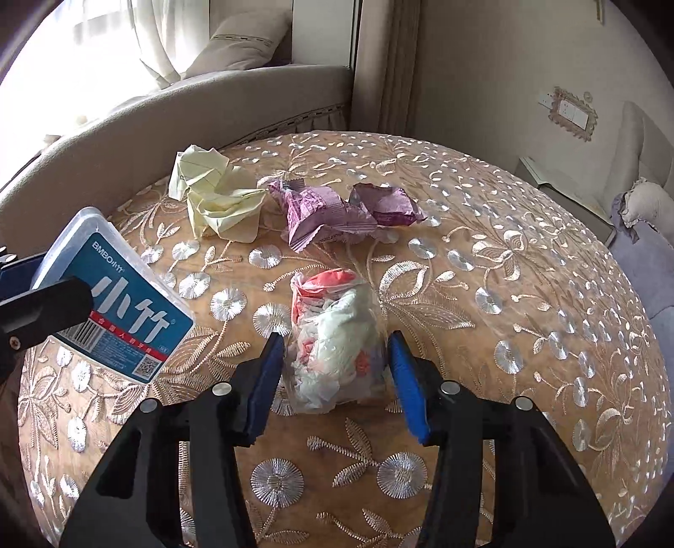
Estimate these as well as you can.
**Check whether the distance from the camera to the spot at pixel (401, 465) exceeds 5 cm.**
Yep

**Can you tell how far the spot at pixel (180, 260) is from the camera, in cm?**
17.9 cm, roughly.

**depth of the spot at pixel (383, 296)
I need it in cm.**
Maybe 16.6 cm.

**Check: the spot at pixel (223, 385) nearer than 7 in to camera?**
Yep

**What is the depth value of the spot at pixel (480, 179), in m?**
Roughly 0.319 m from the viewpoint.

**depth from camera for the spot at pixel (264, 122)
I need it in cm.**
About 44.2 cm from the camera.

